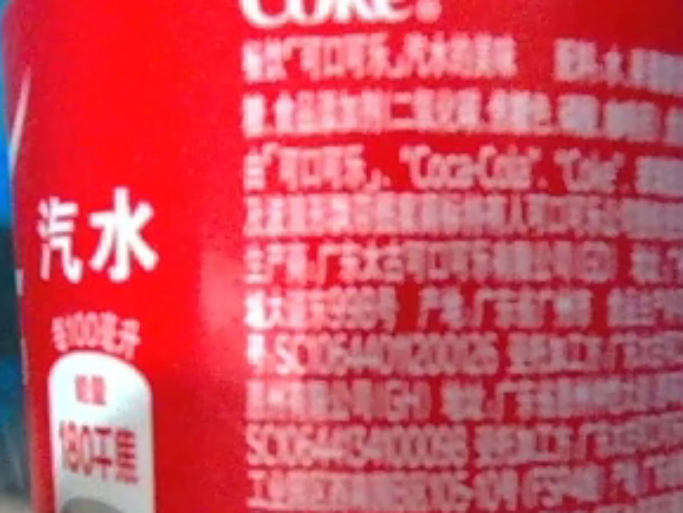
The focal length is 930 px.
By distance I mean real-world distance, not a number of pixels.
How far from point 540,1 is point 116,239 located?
1.18 inches

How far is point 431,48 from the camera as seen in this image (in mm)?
56

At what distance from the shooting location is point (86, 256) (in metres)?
0.062

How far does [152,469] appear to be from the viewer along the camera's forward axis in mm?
58

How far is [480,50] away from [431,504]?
0.090 ft

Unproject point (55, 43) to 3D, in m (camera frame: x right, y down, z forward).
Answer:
(-0.019, -0.014, 0.064)

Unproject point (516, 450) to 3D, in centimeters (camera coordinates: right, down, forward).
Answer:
(1.1, 1.2, 5.6)

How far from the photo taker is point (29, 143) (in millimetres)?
68

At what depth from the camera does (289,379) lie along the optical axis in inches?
2.20

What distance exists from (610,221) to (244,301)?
0.023m

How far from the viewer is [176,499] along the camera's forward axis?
5.8 cm

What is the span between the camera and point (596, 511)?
0.058 metres

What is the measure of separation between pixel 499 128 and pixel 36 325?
36 millimetres

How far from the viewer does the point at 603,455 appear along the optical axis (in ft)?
0.191

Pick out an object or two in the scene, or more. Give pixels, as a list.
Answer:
- upright clear red-labelled plastic bottle [374,332]
